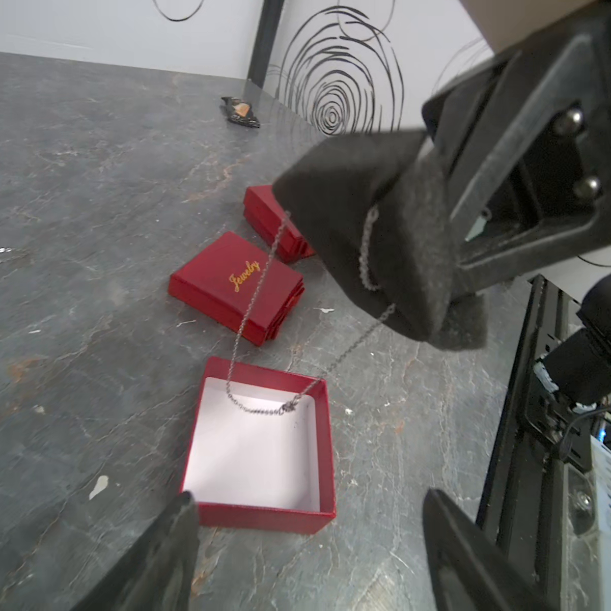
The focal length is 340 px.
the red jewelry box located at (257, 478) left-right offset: 3.2 centimetres left
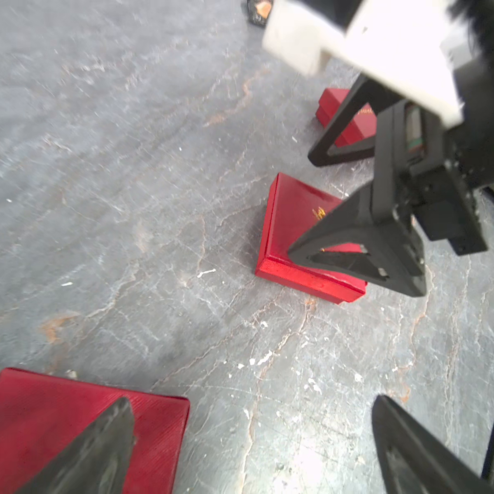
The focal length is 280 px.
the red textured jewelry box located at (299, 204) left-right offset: 4.0 centimetres right
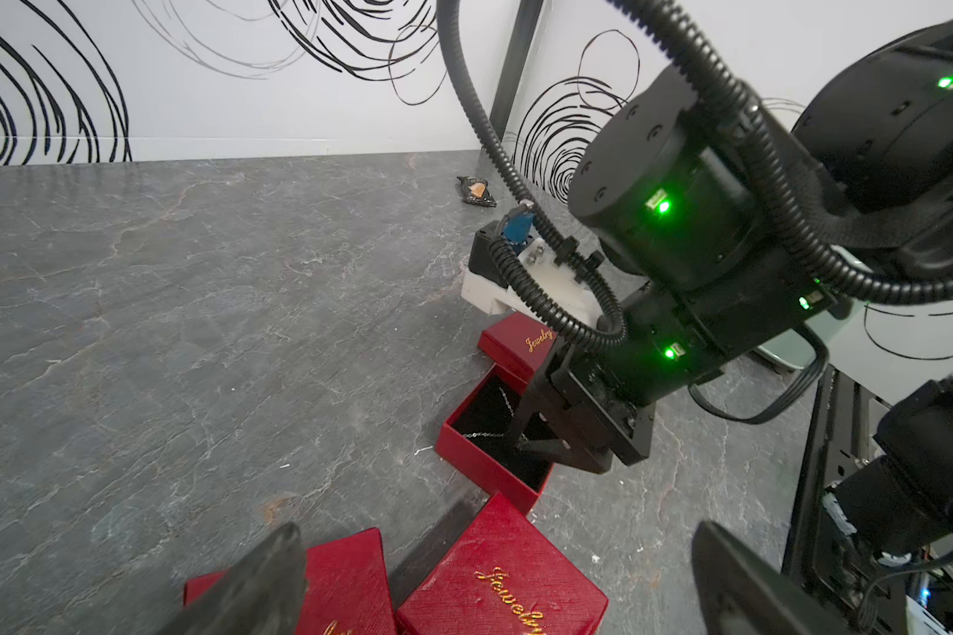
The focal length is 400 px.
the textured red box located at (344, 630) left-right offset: 6.9 centimetres left
